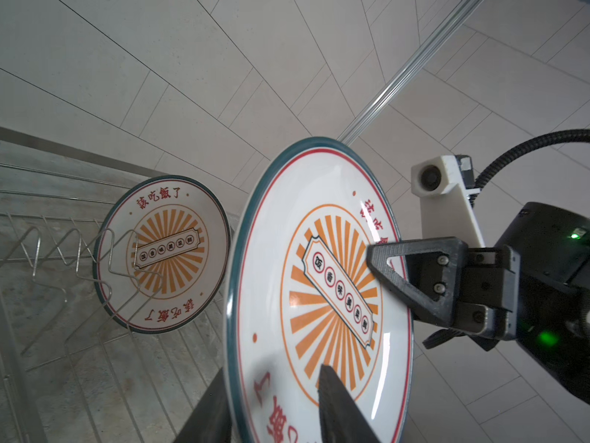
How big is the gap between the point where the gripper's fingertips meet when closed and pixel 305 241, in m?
0.066

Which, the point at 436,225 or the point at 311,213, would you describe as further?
the point at 436,225

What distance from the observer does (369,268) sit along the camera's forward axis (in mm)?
189

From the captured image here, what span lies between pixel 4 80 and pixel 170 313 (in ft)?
1.360

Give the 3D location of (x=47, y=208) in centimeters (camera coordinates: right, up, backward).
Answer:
(-34.2, 1.8, -31.4)

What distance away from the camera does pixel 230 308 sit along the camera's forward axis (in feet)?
0.256

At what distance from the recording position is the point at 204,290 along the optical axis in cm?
27.4

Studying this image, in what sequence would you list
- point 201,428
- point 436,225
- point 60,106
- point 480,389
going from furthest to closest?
1. point 480,389
2. point 60,106
3. point 436,225
4. point 201,428

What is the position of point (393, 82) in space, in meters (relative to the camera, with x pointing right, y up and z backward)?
(0.303, 0.400, -0.825)

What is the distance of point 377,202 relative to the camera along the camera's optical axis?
0.207 meters

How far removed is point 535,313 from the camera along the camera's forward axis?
251mm

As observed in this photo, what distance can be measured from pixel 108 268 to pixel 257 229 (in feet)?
0.946

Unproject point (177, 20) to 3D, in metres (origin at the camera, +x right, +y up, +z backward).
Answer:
(-0.200, 0.316, -0.422)

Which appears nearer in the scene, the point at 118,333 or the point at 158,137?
the point at 118,333

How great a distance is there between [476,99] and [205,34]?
2.326ft

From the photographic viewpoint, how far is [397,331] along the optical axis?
0.198m

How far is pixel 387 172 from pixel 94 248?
76.1 cm

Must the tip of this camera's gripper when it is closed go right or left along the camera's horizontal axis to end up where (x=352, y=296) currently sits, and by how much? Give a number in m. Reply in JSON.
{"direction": "right", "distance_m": 0.047}

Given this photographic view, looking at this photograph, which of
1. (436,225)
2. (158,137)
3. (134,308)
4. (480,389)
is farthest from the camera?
(480,389)

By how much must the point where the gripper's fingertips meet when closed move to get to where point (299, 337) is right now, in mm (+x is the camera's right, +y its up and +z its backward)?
(11, 2, -30)

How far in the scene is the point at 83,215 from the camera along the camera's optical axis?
1.152 feet

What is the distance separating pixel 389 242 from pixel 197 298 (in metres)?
0.210

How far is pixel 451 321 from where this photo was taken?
0.198m

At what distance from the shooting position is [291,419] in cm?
10.2

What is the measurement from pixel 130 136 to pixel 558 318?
674 mm

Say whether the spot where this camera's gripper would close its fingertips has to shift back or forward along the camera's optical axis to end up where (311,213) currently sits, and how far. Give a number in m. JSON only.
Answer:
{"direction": "forward", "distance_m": 0.054}

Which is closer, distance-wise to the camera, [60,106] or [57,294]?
[57,294]
